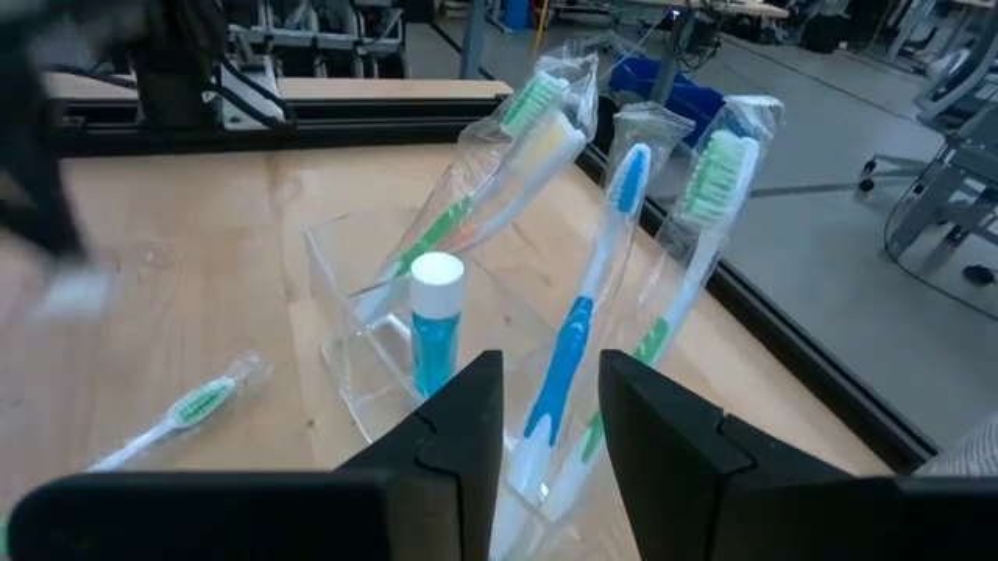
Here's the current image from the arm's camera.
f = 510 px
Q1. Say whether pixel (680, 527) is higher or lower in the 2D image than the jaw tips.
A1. lower

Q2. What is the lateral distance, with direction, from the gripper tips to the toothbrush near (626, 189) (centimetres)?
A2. right: 3.7

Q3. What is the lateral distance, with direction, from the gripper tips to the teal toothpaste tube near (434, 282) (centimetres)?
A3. left: 3.7

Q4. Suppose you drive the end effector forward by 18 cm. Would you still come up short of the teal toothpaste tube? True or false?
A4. false

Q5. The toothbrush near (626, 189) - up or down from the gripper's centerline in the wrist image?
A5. up

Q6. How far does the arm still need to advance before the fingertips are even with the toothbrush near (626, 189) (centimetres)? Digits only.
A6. 10.0

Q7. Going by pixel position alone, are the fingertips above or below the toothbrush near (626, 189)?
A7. below

